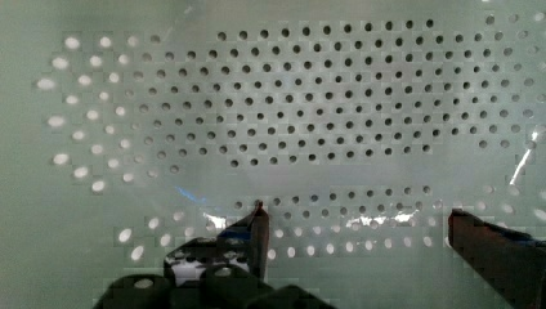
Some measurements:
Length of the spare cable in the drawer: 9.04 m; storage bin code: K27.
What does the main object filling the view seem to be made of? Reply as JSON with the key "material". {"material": "plastic"}
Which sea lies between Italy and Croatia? The Adriatic Sea lies between Italy and Croatia.
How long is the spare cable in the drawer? The spare cable in the drawer is 9.04 m long.
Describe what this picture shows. Dark gripper jaws reach in from the bottom over a glossy, pale grey-green surface full of small round holes, which looks like a strainer.
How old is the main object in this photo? I can't tell its age from the photo.
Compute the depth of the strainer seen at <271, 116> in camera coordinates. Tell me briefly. Close to 17.5 cm.
